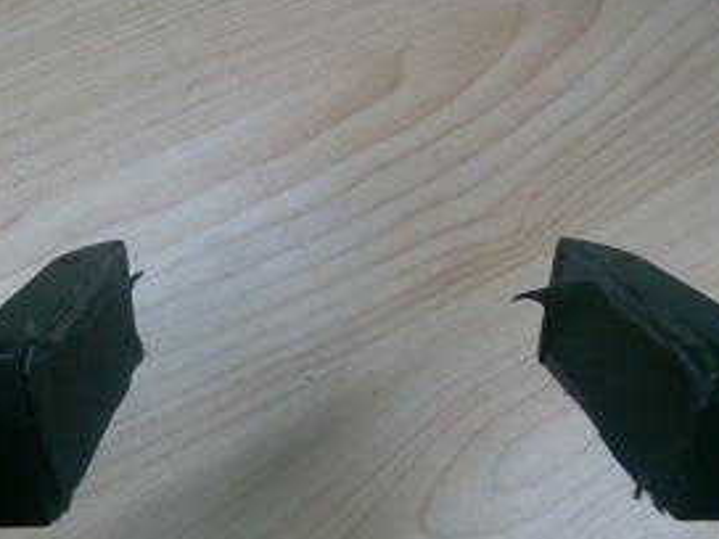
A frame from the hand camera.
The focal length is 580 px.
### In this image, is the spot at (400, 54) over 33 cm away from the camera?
no

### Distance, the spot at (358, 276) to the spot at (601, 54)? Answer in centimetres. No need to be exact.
12 cm

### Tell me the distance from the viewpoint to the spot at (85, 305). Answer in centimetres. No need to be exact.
8 cm

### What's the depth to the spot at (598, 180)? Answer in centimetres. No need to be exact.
19 cm

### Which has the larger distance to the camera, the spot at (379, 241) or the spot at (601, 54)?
the spot at (601, 54)

